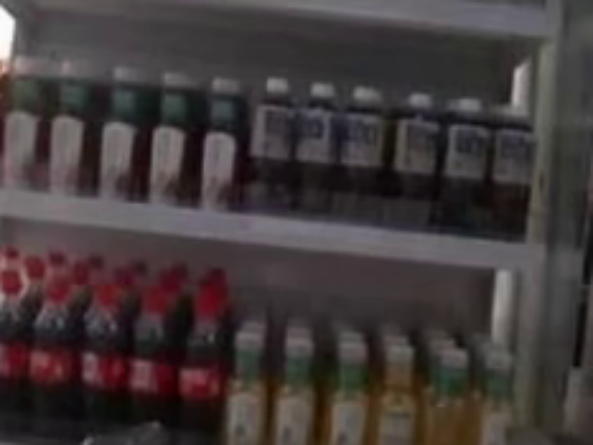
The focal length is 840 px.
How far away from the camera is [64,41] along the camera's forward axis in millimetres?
1541

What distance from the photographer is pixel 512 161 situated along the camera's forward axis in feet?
4.055

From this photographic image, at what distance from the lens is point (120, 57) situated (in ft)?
5.064

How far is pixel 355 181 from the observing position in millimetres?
1231

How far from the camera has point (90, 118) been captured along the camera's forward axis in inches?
48.15

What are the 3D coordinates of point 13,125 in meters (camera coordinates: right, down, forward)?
(-0.408, -0.139, 1.210)

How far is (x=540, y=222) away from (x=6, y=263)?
865 millimetres

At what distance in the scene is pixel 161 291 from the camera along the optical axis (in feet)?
4.146

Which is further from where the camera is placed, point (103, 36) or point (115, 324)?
point (103, 36)

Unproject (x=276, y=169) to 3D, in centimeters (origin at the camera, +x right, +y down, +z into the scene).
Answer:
(-3.0, -7.7, 122.5)

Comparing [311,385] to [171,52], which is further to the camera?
[171,52]

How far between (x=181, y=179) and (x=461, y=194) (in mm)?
410

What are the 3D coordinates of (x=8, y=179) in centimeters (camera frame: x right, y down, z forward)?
(-41.7, -6.2, 121.2)

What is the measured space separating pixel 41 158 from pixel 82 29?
39.7 centimetres

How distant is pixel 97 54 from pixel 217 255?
43.1 cm

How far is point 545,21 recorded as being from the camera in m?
1.233

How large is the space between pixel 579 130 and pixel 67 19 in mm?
911

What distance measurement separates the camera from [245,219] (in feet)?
3.857

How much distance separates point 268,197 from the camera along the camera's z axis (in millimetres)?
1227

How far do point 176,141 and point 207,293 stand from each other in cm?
23.6
